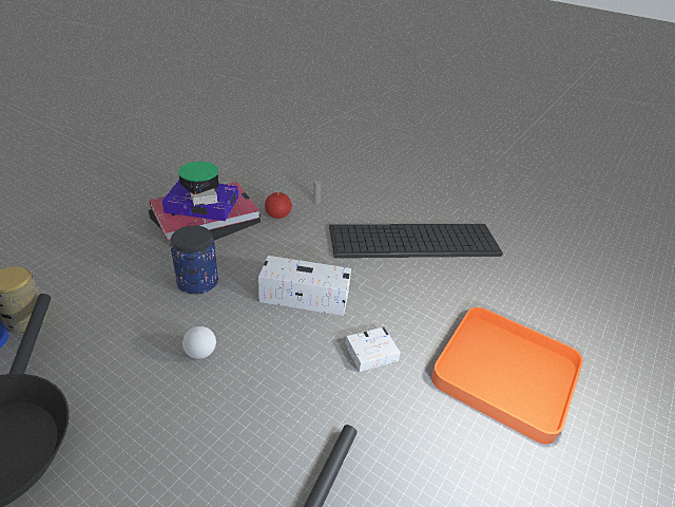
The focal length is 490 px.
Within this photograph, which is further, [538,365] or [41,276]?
[41,276]

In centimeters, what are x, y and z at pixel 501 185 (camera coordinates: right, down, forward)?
(52.3, -21.7, 155.1)

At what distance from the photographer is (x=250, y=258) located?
1170 mm

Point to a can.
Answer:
(17,298)

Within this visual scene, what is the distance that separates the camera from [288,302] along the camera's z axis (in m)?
1.040

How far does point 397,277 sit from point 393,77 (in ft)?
4.839

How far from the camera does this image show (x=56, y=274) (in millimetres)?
1077

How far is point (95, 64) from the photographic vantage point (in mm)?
2156

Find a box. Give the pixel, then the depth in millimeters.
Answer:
(211, 211), 1190 millimeters

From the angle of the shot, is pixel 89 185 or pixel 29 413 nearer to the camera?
pixel 29 413

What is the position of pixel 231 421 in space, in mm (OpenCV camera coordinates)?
(-179, 284, 822)

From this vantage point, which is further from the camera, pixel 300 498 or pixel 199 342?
pixel 199 342

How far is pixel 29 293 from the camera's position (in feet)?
2.976

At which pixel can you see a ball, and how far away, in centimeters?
(199,342), 88.5 centimeters

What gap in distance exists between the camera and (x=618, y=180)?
1.640 meters

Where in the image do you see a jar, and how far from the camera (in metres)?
(194,259), 0.993 metres

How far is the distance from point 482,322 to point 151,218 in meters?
0.858

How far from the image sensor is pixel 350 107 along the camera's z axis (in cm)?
198.2

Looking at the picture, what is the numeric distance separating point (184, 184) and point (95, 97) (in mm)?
972

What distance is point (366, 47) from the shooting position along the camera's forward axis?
106.49 inches

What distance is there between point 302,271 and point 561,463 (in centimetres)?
58.7
